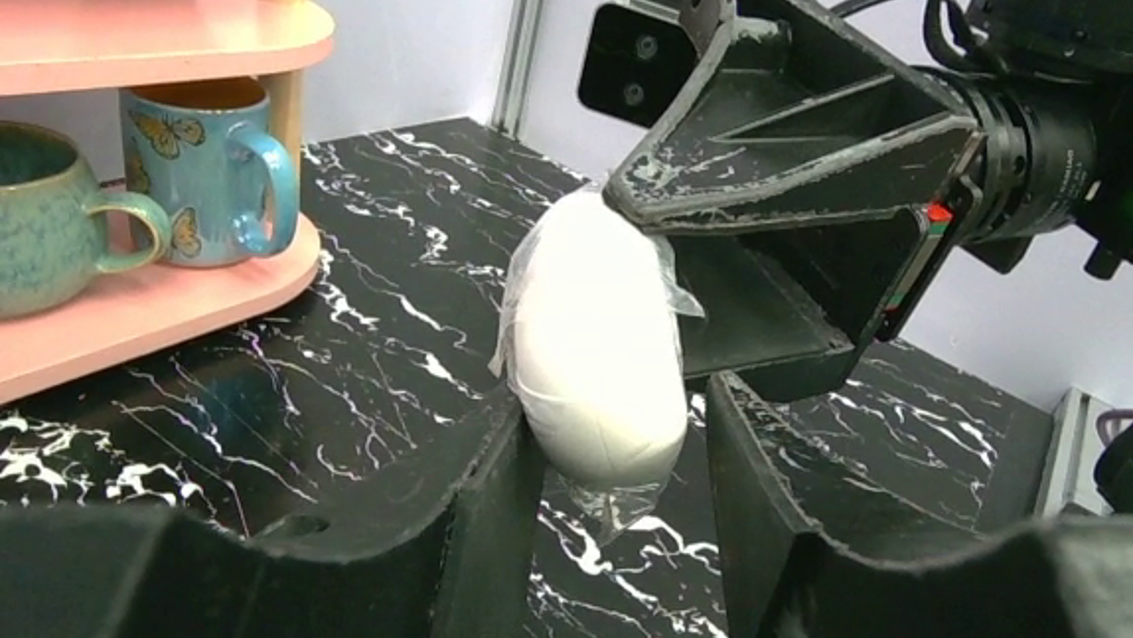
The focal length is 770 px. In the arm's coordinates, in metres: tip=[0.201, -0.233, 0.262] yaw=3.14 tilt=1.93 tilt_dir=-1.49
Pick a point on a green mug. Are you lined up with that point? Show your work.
Green mug: pixel (54, 239)
Where the gripper would land if it went straight down: (624, 391)
Gap right in the image ≈ -0.285 m
Gap up in the image ≈ 0.258 m
Image right, in the arm's axes = (cos(yaw), sin(yaw)) = (cos(3.14), sin(3.14)) = (-1.000, 0.002)
Image up, in the arm's axes = (-sin(yaw), cos(yaw)) = (-0.002, -1.000)
Move = gap right × image right + gap up × image up = -0.285 × (-1.000, 0.002) + 0.258 × (-0.002, -1.000) = (0.284, -0.259) m
Goal = tip + move = (0.201, -0.233) + (0.284, -0.259) = (0.485, -0.492) m
Length of the move = √(0.284² + (-0.259)²) = 0.384 m
Lined up (within 0.02 m)? 0.384 ≥ 0.02, so no
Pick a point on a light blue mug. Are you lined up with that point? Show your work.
Light blue mug: pixel (204, 155)
Where the gripper would land if it went straight down: (624, 391)
Gap right in the image ≈ -0.242 m
Gap up in the image ≈ 0.334 m
Image right, in the arm's axes = (cos(yaw), sin(yaw)) = (cos(3.14), sin(3.14)) = (-1.000, 0.002)
Image up, in the arm's axes = (-sin(yaw), cos(yaw)) = (-0.002, -1.000)
Move = gap right × image right + gap up × image up = -0.242 × (-1.000, 0.002) + 0.334 × (-0.002, -1.000) = (0.241, -0.334) m
Goal = tip + move = (0.201, -0.233) + (0.241, -0.334) = (0.442, -0.567) m
Length of the move = √(0.241² + (-0.334)²) = 0.412 m
Lined up (within 0.02 m)? 0.412 ≥ 0.02, so no
